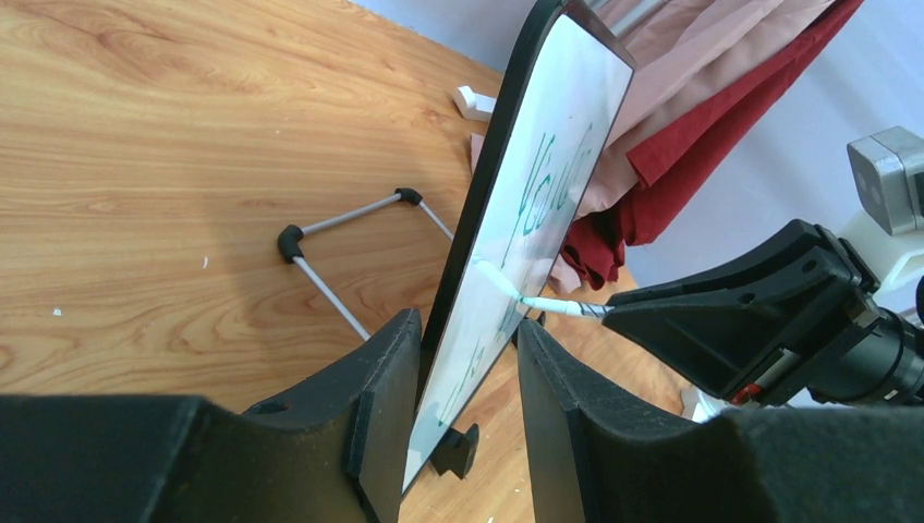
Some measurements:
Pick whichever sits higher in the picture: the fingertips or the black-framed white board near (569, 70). The black-framed white board near (569, 70)
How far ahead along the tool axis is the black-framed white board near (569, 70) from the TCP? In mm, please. Roughly 57 millimeters
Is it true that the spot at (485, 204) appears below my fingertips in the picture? No
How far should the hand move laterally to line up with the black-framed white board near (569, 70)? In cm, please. 3.0 centimeters right
